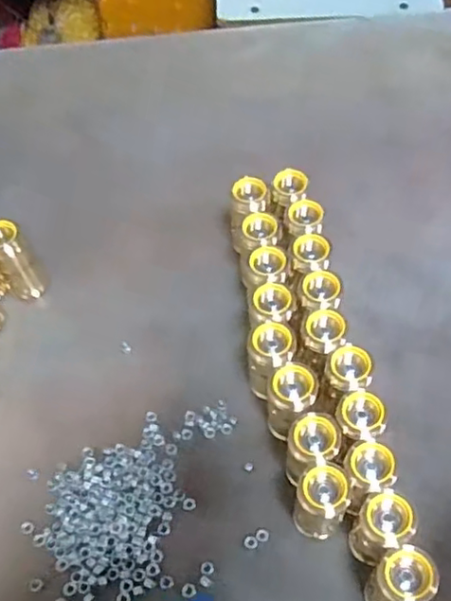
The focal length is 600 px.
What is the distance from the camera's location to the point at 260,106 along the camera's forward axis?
0.610 m

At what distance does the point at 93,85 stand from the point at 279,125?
0.662ft

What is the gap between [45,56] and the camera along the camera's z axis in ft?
2.289

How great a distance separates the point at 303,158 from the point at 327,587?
0.378 meters

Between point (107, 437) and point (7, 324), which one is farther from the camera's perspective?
point (7, 324)

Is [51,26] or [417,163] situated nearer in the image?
[417,163]

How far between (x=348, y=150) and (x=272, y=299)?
0.745ft

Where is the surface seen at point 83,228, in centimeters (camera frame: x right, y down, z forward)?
(-11.8, -5.8, 52.3)

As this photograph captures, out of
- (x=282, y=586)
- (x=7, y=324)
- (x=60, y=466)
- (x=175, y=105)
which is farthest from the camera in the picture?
(x=175, y=105)

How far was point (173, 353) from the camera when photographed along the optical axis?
17.91 inches

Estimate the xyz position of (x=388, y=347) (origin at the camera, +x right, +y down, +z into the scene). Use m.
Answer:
(0.123, 0.036, 0.442)

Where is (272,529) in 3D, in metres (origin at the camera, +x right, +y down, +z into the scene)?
(0.030, 0.149, 0.372)

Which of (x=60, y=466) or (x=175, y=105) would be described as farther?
(x=175, y=105)

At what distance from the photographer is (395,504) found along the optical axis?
0.320 metres

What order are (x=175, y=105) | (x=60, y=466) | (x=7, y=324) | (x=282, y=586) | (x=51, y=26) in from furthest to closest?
(x=51, y=26)
(x=175, y=105)
(x=7, y=324)
(x=60, y=466)
(x=282, y=586)

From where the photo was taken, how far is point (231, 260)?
0.492 metres

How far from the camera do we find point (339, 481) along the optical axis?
0.329m

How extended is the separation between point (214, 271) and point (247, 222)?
60mm

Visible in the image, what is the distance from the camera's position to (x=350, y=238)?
51.2cm

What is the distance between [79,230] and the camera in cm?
52.3

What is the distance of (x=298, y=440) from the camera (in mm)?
353

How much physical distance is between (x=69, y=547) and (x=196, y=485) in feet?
0.293

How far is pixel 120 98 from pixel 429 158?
30.7cm
